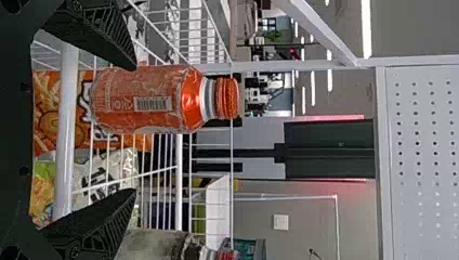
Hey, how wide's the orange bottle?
5.9 cm.

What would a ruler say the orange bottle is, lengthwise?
13.1 cm.

